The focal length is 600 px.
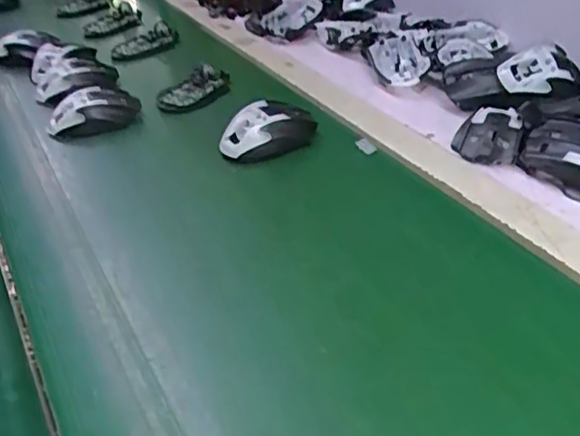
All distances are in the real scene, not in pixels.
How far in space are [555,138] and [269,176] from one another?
0.959 ft

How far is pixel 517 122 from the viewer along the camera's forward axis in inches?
25.47

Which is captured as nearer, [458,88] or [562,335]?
[562,335]

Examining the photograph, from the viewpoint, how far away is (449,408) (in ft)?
1.351

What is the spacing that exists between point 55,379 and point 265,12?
77.9 cm

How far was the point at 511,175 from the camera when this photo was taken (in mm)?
624

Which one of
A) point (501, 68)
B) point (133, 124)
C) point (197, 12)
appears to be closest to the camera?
point (501, 68)

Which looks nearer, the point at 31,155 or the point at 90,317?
the point at 90,317

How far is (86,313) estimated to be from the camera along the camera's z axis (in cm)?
49.4

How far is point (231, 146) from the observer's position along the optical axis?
688 mm

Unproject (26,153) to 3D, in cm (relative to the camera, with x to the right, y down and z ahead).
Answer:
(-33.4, -8.1, 75.6)

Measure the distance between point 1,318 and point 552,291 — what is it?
448 millimetres

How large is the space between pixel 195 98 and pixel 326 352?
1.580 ft

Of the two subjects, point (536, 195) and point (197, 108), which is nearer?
point (536, 195)

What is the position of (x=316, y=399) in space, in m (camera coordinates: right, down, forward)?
(0.019, 0.129, 0.427)

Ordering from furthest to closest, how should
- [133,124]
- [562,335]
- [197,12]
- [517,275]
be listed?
[197,12], [133,124], [517,275], [562,335]

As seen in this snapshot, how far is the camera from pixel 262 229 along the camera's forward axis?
582 mm

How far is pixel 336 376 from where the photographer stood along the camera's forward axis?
0.439m

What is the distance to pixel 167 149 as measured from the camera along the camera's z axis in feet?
2.418

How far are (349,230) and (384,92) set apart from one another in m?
0.326

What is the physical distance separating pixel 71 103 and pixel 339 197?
0.384 meters

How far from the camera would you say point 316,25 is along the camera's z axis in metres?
0.941

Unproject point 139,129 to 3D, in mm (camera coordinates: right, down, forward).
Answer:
(-192, -113, 763)
